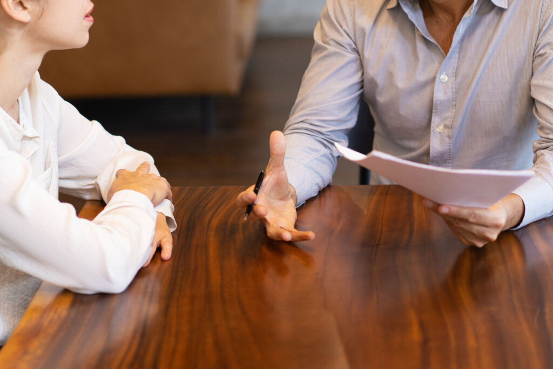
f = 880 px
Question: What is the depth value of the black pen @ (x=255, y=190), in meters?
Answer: 1.455 m

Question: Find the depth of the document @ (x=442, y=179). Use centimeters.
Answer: 124.2 cm

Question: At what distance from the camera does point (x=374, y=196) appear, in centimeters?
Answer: 154.0 cm

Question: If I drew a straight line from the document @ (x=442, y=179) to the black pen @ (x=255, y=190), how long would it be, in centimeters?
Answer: 34.4 cm

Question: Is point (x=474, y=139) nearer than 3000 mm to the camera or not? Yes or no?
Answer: yes

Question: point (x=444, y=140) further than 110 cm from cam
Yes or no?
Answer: yes

